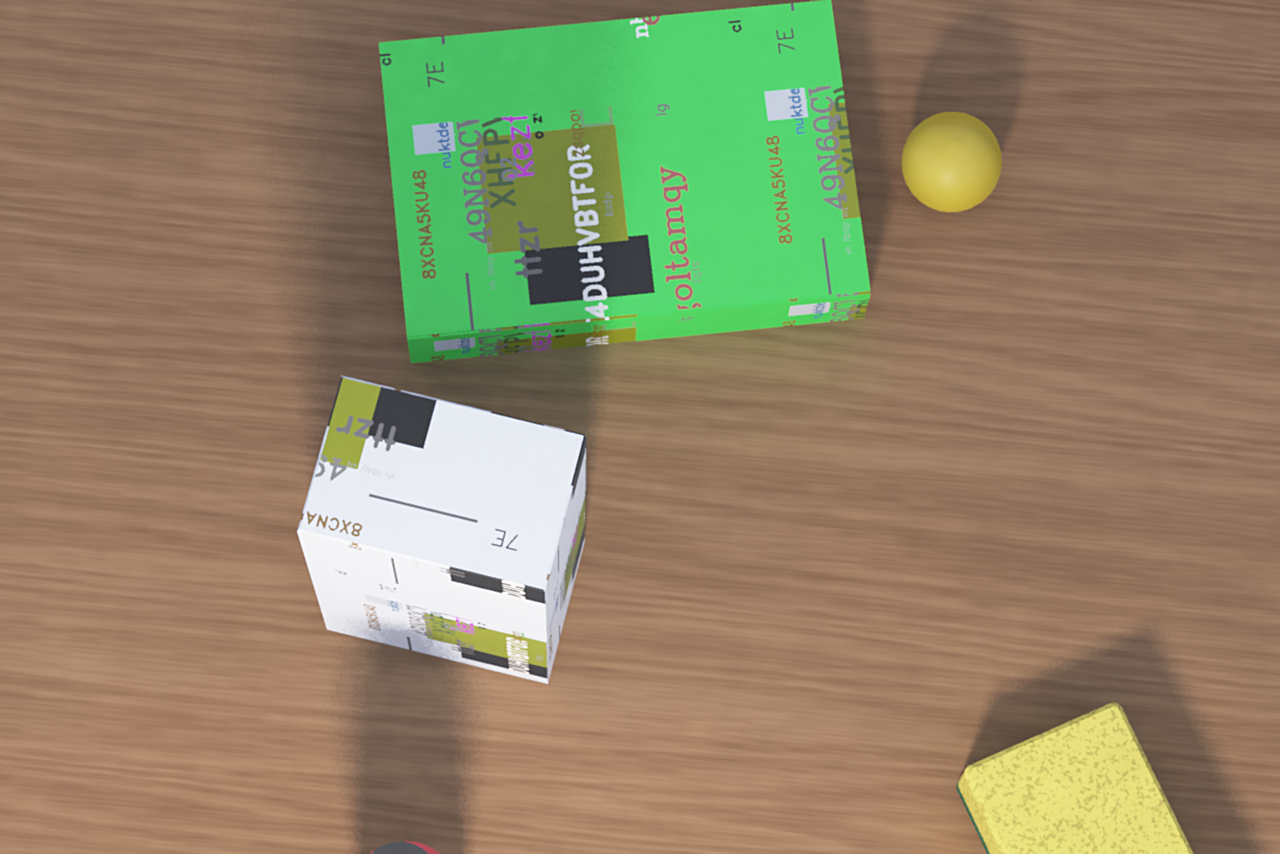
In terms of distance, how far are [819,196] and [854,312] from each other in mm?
52

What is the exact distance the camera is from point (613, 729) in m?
1.434

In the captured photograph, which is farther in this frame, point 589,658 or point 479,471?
point 589,658

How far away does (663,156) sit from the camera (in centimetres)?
146.9

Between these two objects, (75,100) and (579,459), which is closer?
(579,459)

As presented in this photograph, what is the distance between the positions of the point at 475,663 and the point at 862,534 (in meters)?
0.172

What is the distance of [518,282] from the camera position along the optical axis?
4.762 feet

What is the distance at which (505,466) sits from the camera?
1294 millimetres

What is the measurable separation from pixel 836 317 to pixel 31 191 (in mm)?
351

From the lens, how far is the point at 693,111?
1474 millimetres

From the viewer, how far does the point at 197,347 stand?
4.845 ft

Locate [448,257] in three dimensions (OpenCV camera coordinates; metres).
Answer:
(-0.080, -0.071, 1.454)

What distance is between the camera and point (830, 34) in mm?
1486

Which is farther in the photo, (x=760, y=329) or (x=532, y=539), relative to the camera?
(x=760, y=329)

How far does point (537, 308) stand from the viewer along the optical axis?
144.9cm

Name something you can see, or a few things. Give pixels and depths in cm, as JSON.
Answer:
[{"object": "ball", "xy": [951, 162], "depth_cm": 146.3}, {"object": "book", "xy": [622, 181], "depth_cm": 146.5}]

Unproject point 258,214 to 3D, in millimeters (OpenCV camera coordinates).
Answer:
(-165, -92, 1494)

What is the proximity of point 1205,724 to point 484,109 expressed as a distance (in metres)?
0.398
